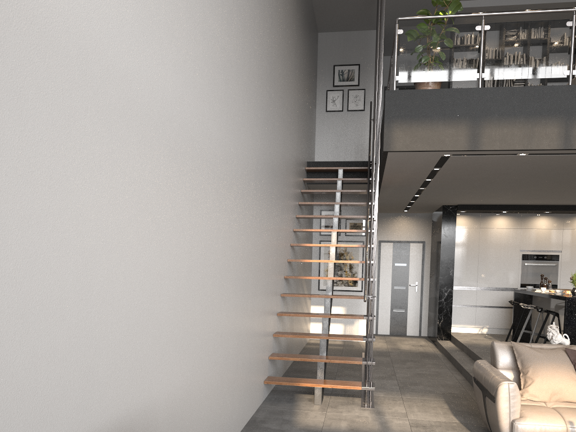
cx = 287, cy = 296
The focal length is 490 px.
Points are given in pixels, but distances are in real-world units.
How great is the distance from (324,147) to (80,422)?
859 centimetres

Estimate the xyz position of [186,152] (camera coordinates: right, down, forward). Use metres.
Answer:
(-0.58, -0.82, 2.83)

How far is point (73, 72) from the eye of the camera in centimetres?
173

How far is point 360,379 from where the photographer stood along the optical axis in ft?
21.1

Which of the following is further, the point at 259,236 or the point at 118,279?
the point at 259,236

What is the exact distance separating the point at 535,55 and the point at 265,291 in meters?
3.52

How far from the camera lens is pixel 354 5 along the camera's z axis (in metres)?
8.48

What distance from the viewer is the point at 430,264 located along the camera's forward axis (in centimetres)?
1054

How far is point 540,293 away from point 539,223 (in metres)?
2.60

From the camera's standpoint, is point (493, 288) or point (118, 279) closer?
point (118, 279)

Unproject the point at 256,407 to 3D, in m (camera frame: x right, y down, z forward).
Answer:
(-0.32, 1.12, 4.96)

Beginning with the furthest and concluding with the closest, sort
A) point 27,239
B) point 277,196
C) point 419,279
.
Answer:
point 419,279 > point 277,196 > point 27,239

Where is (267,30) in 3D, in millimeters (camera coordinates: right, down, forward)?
(-204, -2638, 4892)

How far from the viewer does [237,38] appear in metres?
3.80

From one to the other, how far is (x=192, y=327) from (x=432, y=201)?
665 cm

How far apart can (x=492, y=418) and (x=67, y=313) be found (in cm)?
345

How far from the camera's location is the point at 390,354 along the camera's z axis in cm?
839

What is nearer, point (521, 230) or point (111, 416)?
point (111, 416)

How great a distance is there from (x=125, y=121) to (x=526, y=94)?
13.7 ft

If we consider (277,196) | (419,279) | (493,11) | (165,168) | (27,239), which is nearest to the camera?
(27,239)

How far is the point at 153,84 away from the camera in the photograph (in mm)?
2369

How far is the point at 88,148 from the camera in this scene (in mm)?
1833

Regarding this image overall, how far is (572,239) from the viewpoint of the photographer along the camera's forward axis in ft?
30.0
